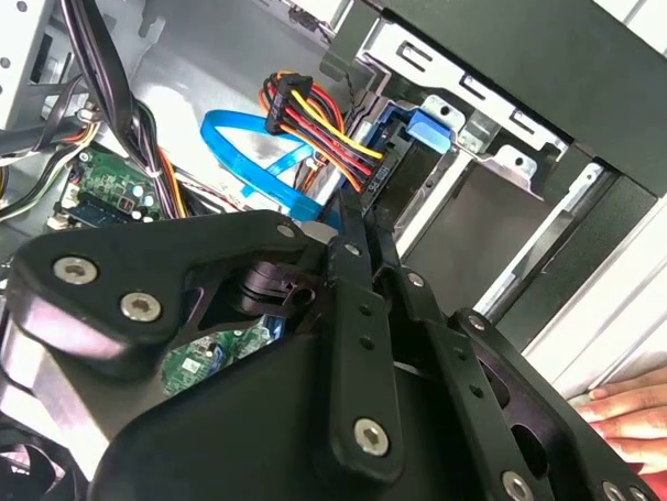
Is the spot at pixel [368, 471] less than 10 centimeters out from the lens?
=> Yep.
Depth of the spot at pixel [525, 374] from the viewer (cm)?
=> Roughly 10.8 centimeters.
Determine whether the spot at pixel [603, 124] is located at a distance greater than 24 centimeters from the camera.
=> Nope.
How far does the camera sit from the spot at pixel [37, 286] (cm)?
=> Roughly 6.5 centimeters.
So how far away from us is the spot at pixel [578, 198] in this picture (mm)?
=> Roughly 165 millimeters.
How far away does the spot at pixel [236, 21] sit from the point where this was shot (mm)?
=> Roughly 290 millimeters.
